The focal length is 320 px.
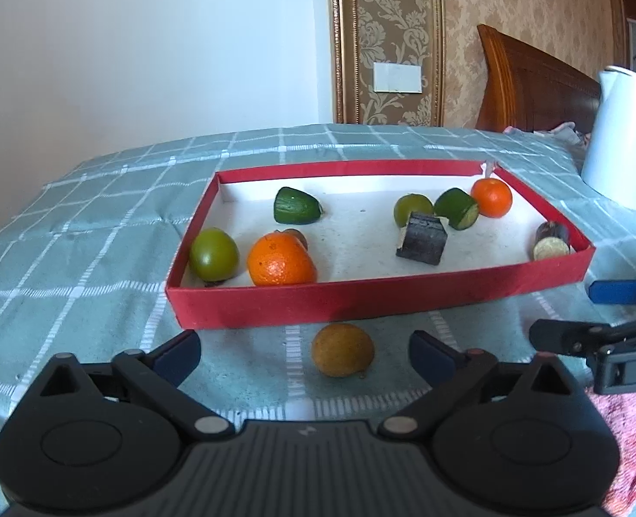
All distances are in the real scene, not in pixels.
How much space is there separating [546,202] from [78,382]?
357 millimetres

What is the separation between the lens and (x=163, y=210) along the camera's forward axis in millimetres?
321

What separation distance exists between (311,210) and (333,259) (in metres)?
0.052

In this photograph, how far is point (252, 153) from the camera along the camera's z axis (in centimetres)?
47.7

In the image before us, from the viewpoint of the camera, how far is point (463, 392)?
7.1cm

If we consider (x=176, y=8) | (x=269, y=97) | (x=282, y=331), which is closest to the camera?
(x=282, y=331)

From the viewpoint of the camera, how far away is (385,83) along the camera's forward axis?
0.821 metres

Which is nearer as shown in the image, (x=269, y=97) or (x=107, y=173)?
(x=107, y=173)

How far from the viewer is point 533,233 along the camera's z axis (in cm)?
26.5

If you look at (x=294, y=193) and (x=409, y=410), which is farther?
(x=294, y=193)

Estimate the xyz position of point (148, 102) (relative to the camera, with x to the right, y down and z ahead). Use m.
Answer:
(-0.442, -0.410, 0.687)

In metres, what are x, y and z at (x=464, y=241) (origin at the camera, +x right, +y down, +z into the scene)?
(0.127, -0.015, 0.259)

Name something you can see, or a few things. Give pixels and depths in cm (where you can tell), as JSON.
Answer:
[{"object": "white kettle", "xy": [621, 141]}, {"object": "orange", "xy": [281, 260], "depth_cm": 17.6}, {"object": "green fruit", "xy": [213, 255], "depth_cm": 19.9}, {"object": "red tray", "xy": [384, 303], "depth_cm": 18.2}, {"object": "dark cut cylinder", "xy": [422, 245], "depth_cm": 21.5}, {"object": "worktop", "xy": [99, 223], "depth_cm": 30.4}]

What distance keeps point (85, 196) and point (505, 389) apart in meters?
0.518

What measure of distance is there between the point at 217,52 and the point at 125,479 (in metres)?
0.898

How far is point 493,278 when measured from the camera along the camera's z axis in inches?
7.08

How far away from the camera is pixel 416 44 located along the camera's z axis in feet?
2.581

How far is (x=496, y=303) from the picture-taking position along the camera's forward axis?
0.196 m
